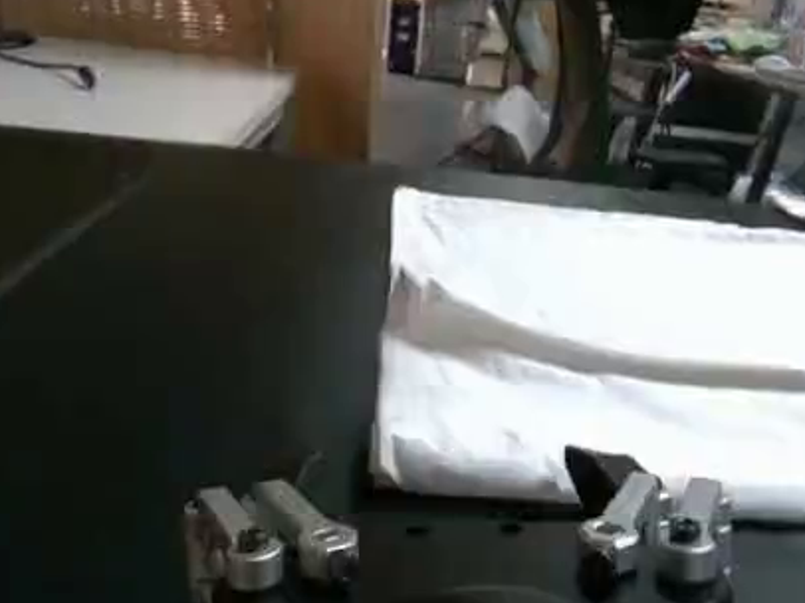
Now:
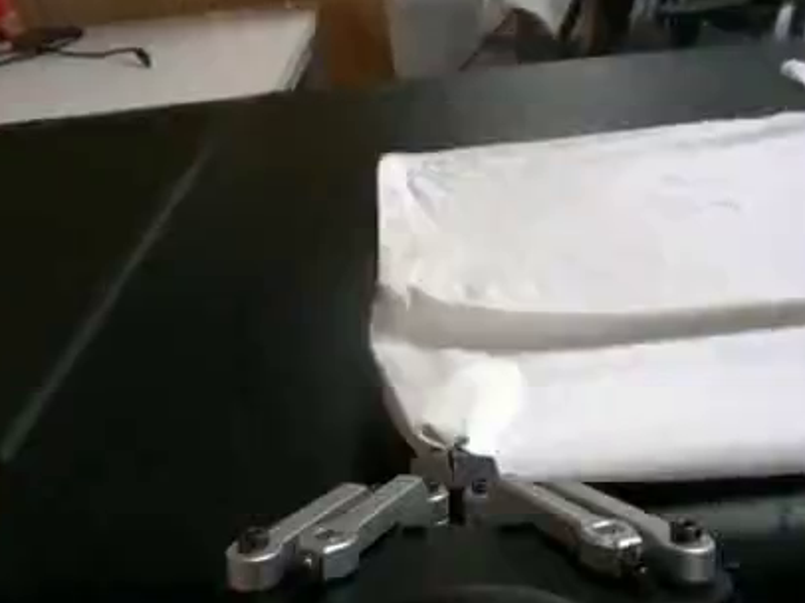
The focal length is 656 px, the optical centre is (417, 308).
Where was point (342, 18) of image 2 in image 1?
[320, 94]
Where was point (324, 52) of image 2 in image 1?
[294, 120]
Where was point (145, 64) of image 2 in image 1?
[89, 86]
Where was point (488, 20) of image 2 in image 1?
[466, 131]
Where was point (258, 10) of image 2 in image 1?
[235, 62]
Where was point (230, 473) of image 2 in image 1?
out of view
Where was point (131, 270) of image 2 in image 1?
out of view
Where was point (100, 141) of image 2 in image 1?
out of view
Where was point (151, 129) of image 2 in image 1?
[64, 156]
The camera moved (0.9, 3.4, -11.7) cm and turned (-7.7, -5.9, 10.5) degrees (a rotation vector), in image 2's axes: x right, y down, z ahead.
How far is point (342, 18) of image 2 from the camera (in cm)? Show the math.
In image 1: (320, 94)
Lens distortion: small
Without the rotation = (320, 94) rotated by (7.7, 5.9, -10.5) degrees = (338, 12)
Disparity in y = 12 - 18 = -6 px, too small to triangulate
Estimated depth: about 119.4 cm
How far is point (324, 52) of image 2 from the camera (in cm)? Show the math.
In image 1: (294, 120)
Lens distortion: small
Without the rotation = (294, 120) rotated by (7.7, 5.9, -10.5) degrees = (317, 45)
Disparity in x = 317 - 324 = -7 px, too small to triangulate
Estimated depth: about 125.7 cm
